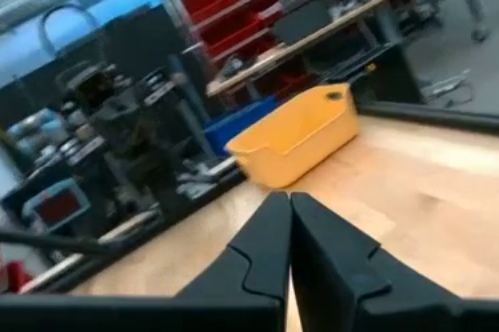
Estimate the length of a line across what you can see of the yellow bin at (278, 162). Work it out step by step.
True size ≈ 20.1 cm
Edge pixels: (245, 171), (353, 100)
Size in the image = sqrt((353 - 245)^2 + (171 - 100)^2) = 129 px
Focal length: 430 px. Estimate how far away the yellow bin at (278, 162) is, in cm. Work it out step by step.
Depth = focal length * true size / size in the image = 430 * 20.1 / 129 = 67.0 cm
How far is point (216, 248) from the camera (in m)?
0.58
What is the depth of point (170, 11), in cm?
362.6
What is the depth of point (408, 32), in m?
4.56
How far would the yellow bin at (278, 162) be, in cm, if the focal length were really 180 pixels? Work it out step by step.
Depth = focal length * true size / size in the image = 180 * 20.1 / 129 = 28.0 cm
